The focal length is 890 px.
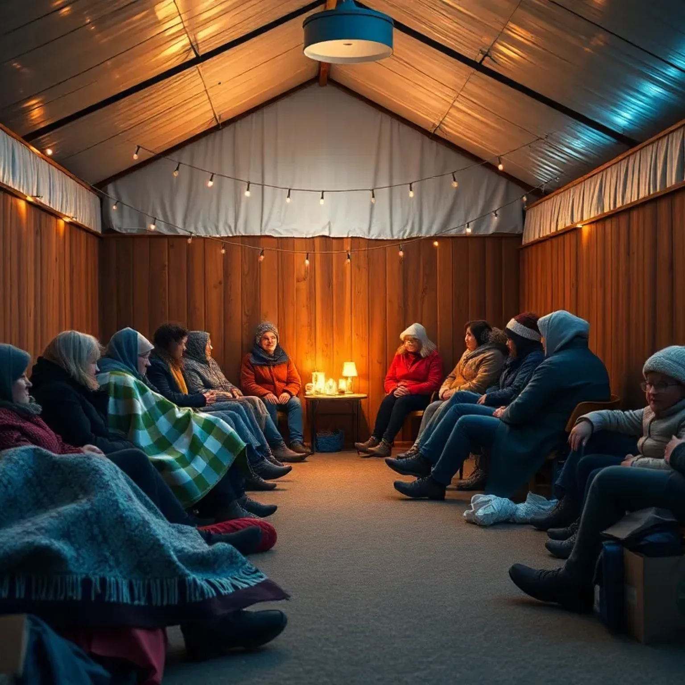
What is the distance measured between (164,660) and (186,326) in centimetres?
610

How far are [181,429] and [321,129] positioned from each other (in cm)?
469

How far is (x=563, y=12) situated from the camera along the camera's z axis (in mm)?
4910

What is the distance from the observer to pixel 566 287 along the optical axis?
7.26 metres

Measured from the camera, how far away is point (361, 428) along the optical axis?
28.4 ft

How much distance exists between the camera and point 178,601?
97.4 inches

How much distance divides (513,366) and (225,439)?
2.36 m

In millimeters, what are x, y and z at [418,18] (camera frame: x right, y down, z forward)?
(534, -2276, 6219)

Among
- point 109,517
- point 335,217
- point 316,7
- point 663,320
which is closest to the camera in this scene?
point 109,517

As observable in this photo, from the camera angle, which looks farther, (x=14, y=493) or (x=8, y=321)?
(x=8, y=321)

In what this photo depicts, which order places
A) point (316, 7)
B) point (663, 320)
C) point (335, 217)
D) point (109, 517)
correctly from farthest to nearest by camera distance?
point (335, 217), point (316, 7), point (663, 320), point (109, 517)

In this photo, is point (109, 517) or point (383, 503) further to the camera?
point (383, 503)

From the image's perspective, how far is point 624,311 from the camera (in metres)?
5.95

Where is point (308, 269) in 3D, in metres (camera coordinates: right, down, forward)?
(-0.33, -0.71, 8.61)

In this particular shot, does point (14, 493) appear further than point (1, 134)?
No

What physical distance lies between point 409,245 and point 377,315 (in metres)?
0.76

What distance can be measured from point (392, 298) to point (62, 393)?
5.04m

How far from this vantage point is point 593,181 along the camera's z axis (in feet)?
21.7

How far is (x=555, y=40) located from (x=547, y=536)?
9.59 ft

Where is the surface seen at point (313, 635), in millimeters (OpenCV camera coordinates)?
(-96, 976, 2953)

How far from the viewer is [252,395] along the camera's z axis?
790cm

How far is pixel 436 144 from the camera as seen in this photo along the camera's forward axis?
28.4 feet

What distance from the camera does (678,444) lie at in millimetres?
3000
